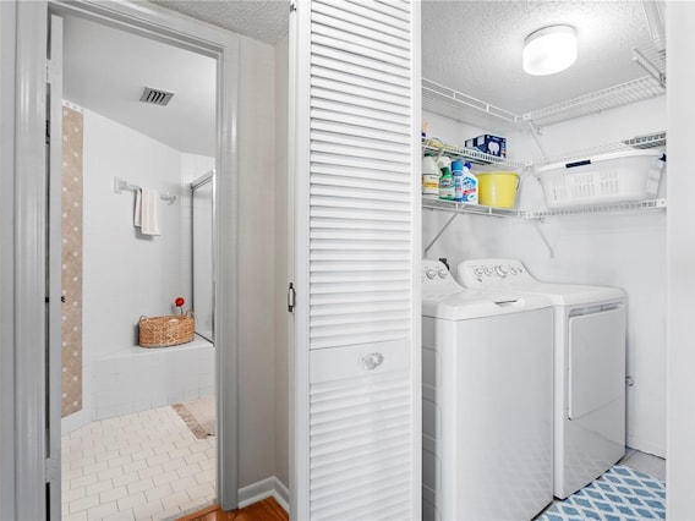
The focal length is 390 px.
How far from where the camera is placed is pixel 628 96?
7.47 ft

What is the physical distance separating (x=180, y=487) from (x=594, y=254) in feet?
9.56

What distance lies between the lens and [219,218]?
76.8 inches

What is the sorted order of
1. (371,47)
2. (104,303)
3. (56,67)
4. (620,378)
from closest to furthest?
(371,47) < (56,67) < (620,378) < (104,303)

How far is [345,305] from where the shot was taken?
133 centimetres

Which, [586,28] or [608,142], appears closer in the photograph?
[586,28]

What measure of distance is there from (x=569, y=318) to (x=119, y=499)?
2.48 m

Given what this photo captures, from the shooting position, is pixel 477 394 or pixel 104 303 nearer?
pixel 477 394

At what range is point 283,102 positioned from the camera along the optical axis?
2.01 meters

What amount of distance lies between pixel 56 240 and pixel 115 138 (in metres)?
2.33

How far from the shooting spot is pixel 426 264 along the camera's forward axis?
2.25m

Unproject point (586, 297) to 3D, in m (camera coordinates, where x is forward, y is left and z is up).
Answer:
(2.01, -1.28, -0.20)

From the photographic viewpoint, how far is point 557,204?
233 centimetres

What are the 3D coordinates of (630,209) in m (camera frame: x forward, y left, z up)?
(2.21, -1.67, 0.30)

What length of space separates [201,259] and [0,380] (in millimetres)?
3164

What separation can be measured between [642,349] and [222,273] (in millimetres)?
2592

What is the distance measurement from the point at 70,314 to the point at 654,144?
4016mm

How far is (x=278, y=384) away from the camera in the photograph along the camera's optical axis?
6.72ft

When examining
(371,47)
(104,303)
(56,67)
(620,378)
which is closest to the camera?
(371,47)

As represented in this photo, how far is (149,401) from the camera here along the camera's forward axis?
3400mm

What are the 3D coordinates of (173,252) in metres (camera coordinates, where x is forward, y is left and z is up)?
(4.36, 1.91, 0.09)

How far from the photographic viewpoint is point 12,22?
4.86ft

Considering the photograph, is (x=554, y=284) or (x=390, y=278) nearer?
(x=390, y=278)
